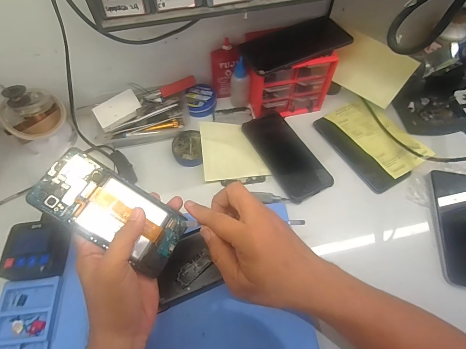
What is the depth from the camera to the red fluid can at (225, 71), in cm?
51.4
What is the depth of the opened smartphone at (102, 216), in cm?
31.2
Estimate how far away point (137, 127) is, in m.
0.489
